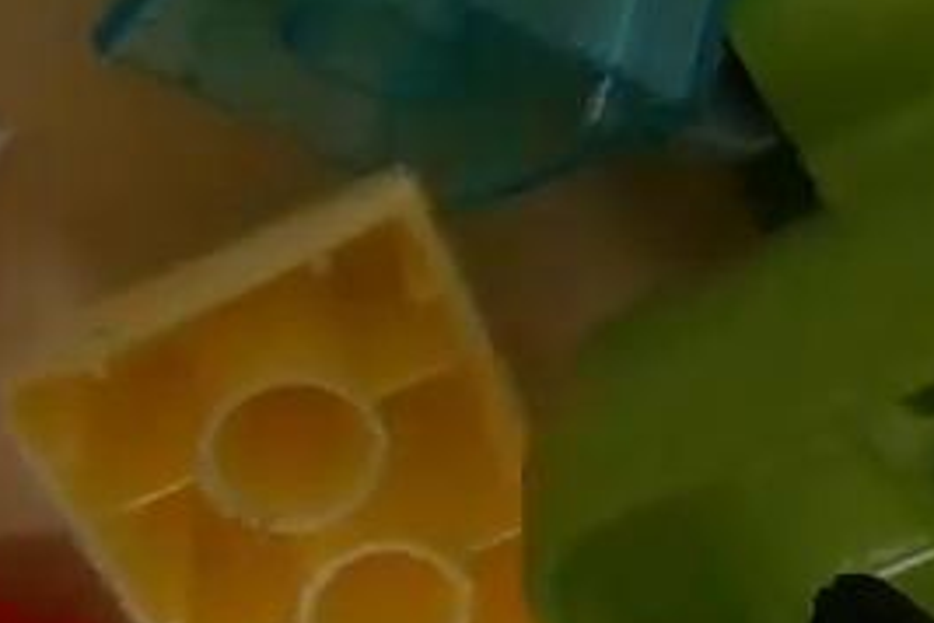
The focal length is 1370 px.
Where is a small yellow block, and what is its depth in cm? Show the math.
Pixel: (278, 432)
Edge pixels: (131, 604), (520, 420)
Size in the image = √((520 - 131)² + (604 - 420)²) = 430 px
True size ≈ 3.1 cm
Distance = focal length × true size / size in the image = 1370 × 3.1 / 430 = 9.9 cm
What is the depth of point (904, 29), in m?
0.09
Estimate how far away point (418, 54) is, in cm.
8.8
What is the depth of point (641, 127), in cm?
8.9
